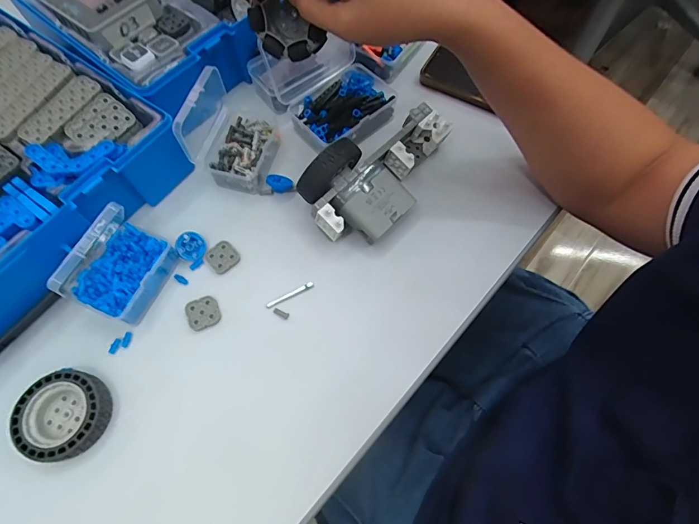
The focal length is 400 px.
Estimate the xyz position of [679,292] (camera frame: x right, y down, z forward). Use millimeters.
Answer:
(192, 18, 234)

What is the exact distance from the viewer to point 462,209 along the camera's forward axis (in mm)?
369

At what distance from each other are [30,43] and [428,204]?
393 mm

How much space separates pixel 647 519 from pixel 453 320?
16.7cm

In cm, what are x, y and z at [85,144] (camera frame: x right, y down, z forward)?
(-21.7, -9.7, 33.0)

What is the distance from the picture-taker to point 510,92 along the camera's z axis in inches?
11.58

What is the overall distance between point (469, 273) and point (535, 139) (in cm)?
11.9

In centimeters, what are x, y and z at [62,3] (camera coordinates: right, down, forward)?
(-27.3, -24.6, 38.1)

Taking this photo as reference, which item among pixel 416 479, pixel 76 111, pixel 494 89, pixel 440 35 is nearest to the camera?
pixel 440 35

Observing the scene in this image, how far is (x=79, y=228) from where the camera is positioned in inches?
12.51

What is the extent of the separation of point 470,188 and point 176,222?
0.276m

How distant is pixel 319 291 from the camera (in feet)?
1.116

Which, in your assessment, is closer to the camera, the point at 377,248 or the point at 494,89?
the point at 494,89

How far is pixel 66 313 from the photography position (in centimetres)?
32.9

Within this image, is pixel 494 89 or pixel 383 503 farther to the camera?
pixel 383 503

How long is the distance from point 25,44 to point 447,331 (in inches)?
17.94

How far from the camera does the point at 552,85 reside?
28.2 cm

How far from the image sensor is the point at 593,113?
29.2cm

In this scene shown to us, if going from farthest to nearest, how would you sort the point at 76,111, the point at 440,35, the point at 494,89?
the point at 76,111, the point at 494,89, the point at 440,35

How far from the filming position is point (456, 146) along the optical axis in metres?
0.401

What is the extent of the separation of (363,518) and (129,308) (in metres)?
0.319

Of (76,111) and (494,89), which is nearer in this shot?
(494,89)

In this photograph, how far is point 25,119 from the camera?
33.2cm
